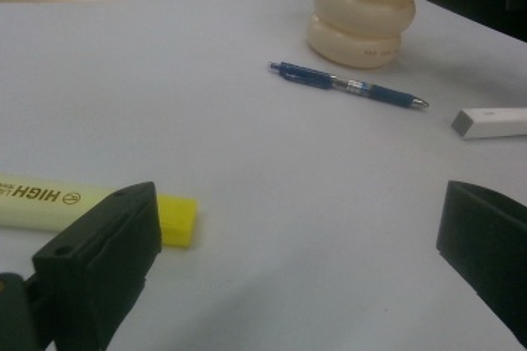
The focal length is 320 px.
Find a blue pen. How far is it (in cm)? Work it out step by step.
Position in the image: (346, 82)
Edge pixels: (269, 67), (427, 106)
Span in the image = √((427 − 269)² + (106 − 67)²) = 163 px
Actual span ≈ 14.6 cm
Depth = focal length × actual span / span in the image = 320 × 14.6 / 163 = 28.7 cm
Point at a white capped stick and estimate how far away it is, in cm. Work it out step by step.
Position in the image: (504, 120)
Edge pixels: (503, 109), (504, 137)
Span in the image = √((504 − 503)² + (137 − 109)²) = 28 px
Actual span ≈ 2.4 cm
Depth = focal length × actual span / span in the image = 320 × 2.4 / 28 = 27.4 cm
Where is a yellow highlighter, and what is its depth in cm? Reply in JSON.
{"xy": [22, 199], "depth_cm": 14.3}
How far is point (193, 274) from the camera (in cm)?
14.4
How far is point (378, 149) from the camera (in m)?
0.232
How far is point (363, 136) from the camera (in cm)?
24.1
